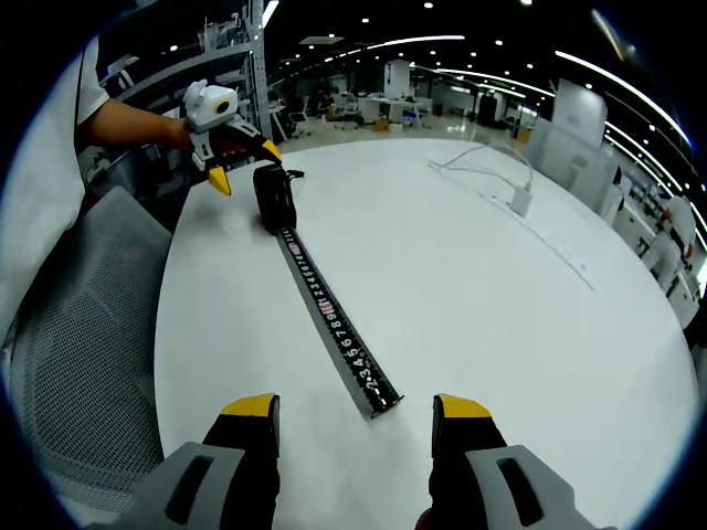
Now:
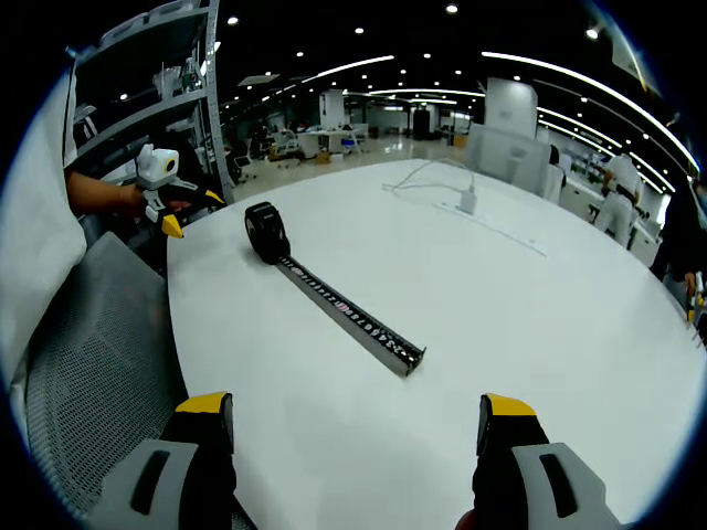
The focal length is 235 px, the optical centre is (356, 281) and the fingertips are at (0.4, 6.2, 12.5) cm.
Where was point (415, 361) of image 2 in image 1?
[387, 406]
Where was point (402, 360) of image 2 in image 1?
[370, 401]
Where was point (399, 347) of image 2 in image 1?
[374, 381]
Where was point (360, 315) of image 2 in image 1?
[343, 324]
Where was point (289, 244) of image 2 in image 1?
[296, 214]
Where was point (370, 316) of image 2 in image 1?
[354, 329]
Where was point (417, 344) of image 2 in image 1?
[395, 388]
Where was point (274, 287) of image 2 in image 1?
[268, 264]
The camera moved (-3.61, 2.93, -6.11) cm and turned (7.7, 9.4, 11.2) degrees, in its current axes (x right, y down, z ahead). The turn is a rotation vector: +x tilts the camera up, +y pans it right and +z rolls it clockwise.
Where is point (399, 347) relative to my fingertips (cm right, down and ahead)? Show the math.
Same point in image 1: (374, 381)
Lens distortion: small
With the camera's turn undone = (374, 381) rotated by (-7.7, -9.4, -11.2) degrees = (359, 418)
Disparity in y = 418 - 347 = 71 px
Pixels from centre = 418 - 281 = 137 px
Depth = (focal length × move down - pixels from centre × move ahead) / disparity = (235 × 2.93 - 137 × (-6.11)) / 71 = (688.55 - (-837.07)) / 71 = 1525.62 / 71 = 21.5 cm
Right of the camera ≈ 4.1 cm
Down from the camera ≈ 6.3 cm
From the fingertips = (right, down, depth) - fingertips = (4.1, 6.3, 21.5) - (0.4, 6.2, 12.5) = (3.7, 0.1, 9.0) cm
Is that point where the fingertips would close? no
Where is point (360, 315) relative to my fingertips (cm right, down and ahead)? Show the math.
Same point in image 1: (343, 324)
Lens distortion: small
With the camera's turn undone = (343, 324) rotated by (-7.7, -9.4, -11.2) degrees = (315, 365)
Disparity in y = 365 - 315 = 50 px
Pixels from centre = 365 - 281 = 84 px
Depth = (focal length × move down - pixels from centre × move ahead) / disparity = (235 × 2.93 - 84 × (-6.11)) / 50 = (688.55 - (-513.24)) / 50 = 1201.79 / 50 = 24.0 cm
Right of the camera = (x - centre x) × depth / focal length = (360 - 356) × 24.0 / 235 = 0.4 cm
Down from the camera = (y - centre y) × depth / focal length = (315 - 281) × 24.0 / 235 = 3.5 cm
From the fingertips = (right, down, depth) - fingertips = (0.4, 3.5, 24.0) - (0.4, 6.2, 12.5) = (0.0, -2.7, 11.5) cm
Is that point where the fingertips would close? no
